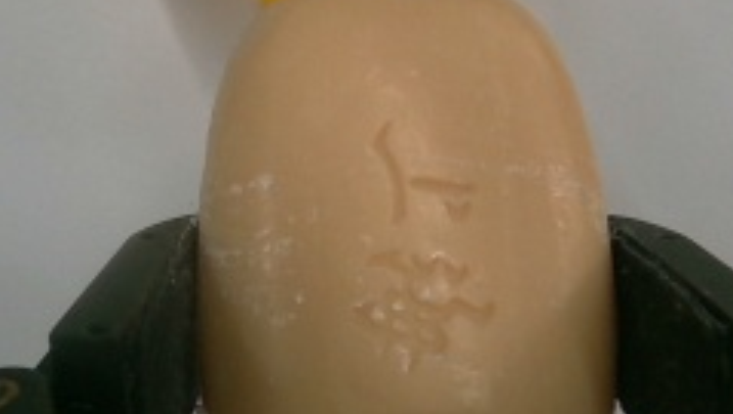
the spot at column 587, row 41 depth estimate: 7.9in.
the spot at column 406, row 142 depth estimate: 3.1in.
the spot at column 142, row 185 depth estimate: 6.9in.
